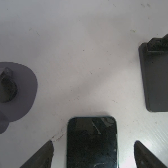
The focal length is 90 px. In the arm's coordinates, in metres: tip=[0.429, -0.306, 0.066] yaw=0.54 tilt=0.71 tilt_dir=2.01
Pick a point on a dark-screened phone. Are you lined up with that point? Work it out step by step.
Dark-screened phone: at (92, 142)
Where the gripper would land if it went straight down: (86, 134)
Error right in the picture ≈ 0.008 m
Error up in the picture ≈ -0.010 m
Picture right, in the arm's axes = (cos(yaw), sin(yaw)) = (cos(0.54), sin(0.54)) = (0.858, 0.514)
Picture up, in the arm's axes = (-sin(yaw), cos(yaw)) = (-0.514, 0.858)
Move = error right * picture right + error up * picture up = 0.008 * (0.858, 0.514) + (-0.010) * (-0.514, 0.858) = (0.012, -0.004) m
Goal = tip + move = (0.429, -0.306) + (0.012, -0.004) = (0.441, -0.310) m
Length of the move = sqrt(0.012^2 + (-0.004)^2) = 0.013 m
Lined up (within 0.02 m)? 0.013 < 0.02, so yes
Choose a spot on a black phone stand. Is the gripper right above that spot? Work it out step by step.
Black phone stand: at (162, 78)
Where the gripper would land if it went straight down: (86, 134)
Error right in the picture ≈ 0.131 m
Error up in the picture ≈ 0.082 m
Picture right, in the arm's axes = (cos(yaw), sin(yaw)) = (cos(0.54), sin(0.54)) = (0.858, 0.514)
Picture up, in the arm's axes = (-sin(yaw), cos(yaw)) = (-0.514, 0.858)
Move = error right * picture right + error up * picture up = 0.131 * (0.858, 0.514) + 0.082 * (-0.514, 0.858) = (0.070, 0.138) m
Goal = tip + move = (0.429, -0.306) + (0.070, 0.138) = (0.499, -0.168) m
Length of the move = sqrt(0.070^2 + 0.138^2) = 0.155 m
Lined up (within 0.02 m)? 0.155 >= 0.02, so no
